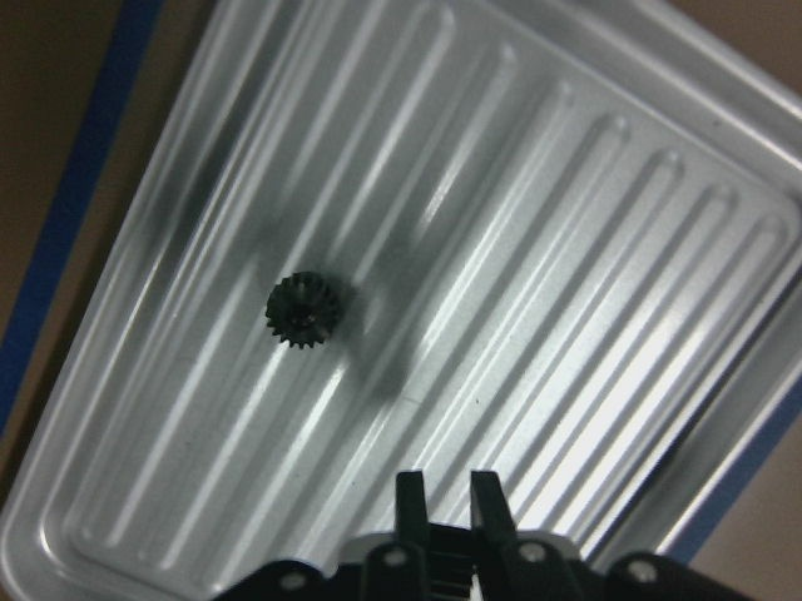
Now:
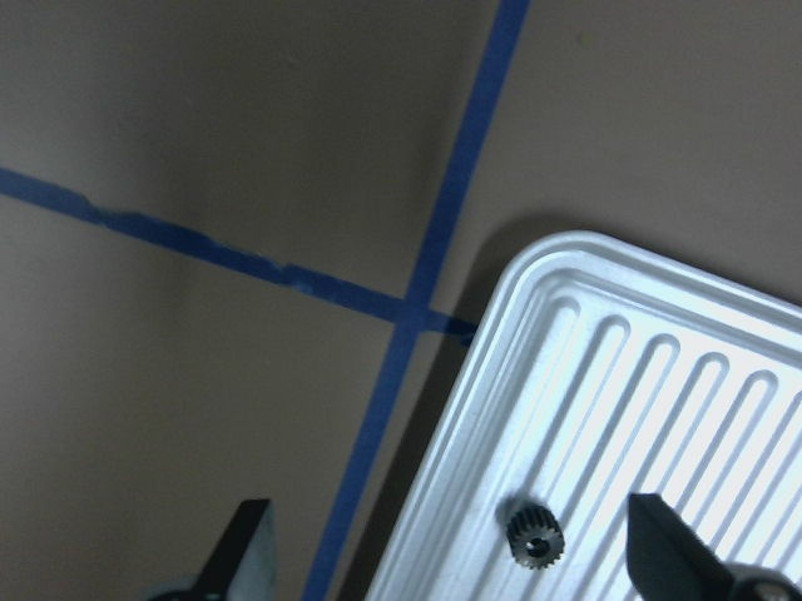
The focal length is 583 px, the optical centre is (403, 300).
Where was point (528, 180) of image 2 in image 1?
out of view
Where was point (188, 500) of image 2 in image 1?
out of view
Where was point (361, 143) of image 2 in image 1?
out of view
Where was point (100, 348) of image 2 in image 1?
out of view
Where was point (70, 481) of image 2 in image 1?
out of view
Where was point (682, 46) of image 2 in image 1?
out of view
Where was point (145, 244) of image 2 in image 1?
out of view
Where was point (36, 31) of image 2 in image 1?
out of view
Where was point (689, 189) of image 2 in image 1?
out of view
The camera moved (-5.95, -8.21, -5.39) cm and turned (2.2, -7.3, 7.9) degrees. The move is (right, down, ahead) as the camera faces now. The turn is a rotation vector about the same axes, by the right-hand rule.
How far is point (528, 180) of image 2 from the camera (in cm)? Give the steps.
Match in image 1: out of view, so can't triangulate
Estimated depth ≈ 20.9 cm
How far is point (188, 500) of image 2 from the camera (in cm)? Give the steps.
Match in image 1: out of view, so can't triangulate
Estimated depth ≈ 24.6 cm
